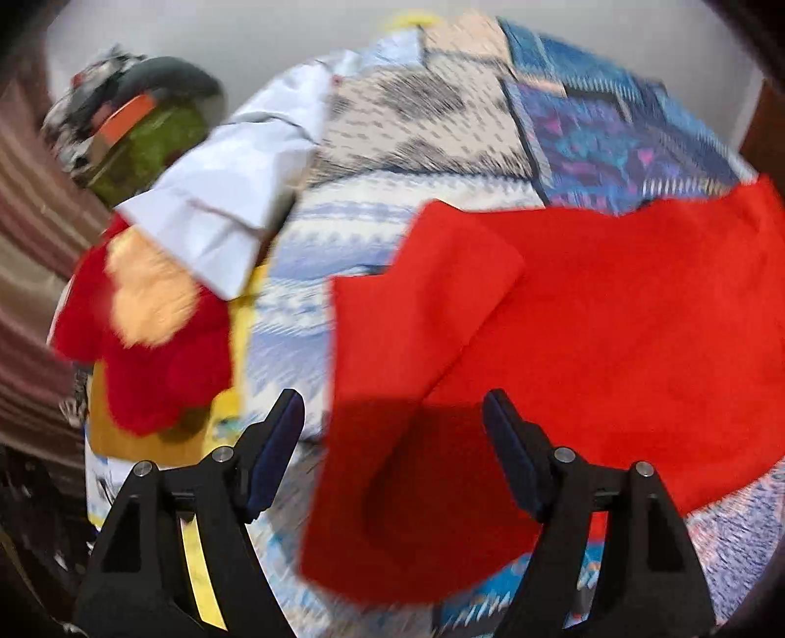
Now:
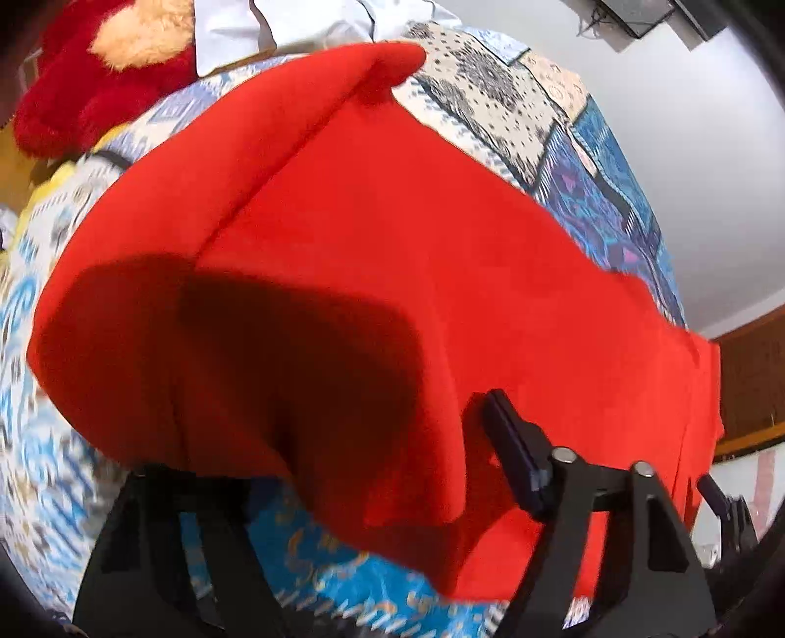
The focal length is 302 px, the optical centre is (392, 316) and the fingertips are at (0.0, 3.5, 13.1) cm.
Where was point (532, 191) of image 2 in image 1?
[536, 178]
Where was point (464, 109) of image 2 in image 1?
[435, 156]
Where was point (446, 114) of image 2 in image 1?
[427, 178]
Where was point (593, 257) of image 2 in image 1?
[616, 202]
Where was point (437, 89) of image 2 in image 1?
[401, 159]
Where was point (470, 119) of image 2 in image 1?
[446, 161]
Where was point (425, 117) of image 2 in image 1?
[419, 197]
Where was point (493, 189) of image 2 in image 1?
[496, 231]
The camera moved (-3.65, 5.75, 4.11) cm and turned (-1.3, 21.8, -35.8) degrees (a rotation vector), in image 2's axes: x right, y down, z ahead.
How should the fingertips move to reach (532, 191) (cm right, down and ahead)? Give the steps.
Same point in image 1: (536, 178)
Lens distortion: too large to triangulate
Estimated depth ≈ 24.2 cm
Right of the camera ≈ 13.1 cm
Down from the camera ≈ -11.7 cm
From the fingertips = (right, down, depth) − fingertips = (13.1, -11.7, 24.2) − (0.0, 3.5, 13.1) = (13.1, -15.2, 11.1) cm
Is that point where the fingertips would close? no
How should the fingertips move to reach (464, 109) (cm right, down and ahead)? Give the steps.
Same point in image 1: (435, 156)
Lens distortion: too large to triangulate
Estimated depth ≈ 22.7 cm
Right of the camera ≈ 6.7 cm
Down from the camera ≈ -19.3 cm
From the fingertips = (right, down, depth) − fingertips = (6.7, -19.3, 22.7) − (0.0, 3.5, 13.1) = (6.7, -22.8, 9.6) cm
Is that point where the fingertips would close? no
